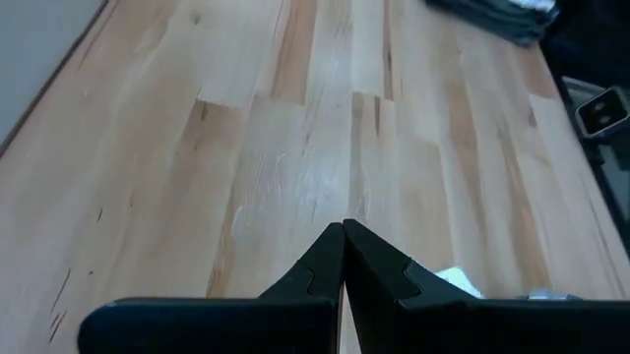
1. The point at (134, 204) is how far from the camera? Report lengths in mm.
204 mm
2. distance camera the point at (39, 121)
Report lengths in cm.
21.3 cm
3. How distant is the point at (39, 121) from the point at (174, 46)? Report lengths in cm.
11.6 cm
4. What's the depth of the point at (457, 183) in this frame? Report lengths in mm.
281 mm
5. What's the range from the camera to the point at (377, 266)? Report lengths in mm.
72 mm
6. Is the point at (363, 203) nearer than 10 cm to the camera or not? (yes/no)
no
